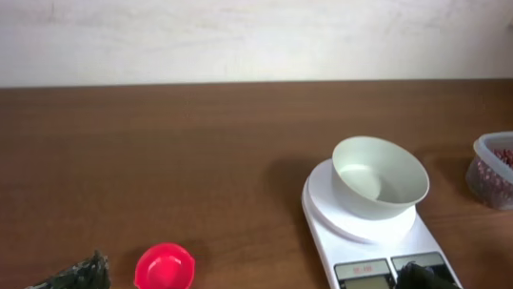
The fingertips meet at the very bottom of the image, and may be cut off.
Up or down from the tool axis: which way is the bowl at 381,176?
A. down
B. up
A
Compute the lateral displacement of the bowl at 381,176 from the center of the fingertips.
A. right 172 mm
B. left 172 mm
A
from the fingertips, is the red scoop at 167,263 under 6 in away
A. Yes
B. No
B
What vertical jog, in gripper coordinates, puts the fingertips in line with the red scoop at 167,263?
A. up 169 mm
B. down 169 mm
B
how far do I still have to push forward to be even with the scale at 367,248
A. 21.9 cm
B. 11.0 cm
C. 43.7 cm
A
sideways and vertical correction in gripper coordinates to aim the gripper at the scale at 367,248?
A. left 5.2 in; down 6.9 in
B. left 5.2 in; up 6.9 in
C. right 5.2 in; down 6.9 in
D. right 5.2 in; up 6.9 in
C
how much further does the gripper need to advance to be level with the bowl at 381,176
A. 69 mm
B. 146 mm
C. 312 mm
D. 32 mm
C
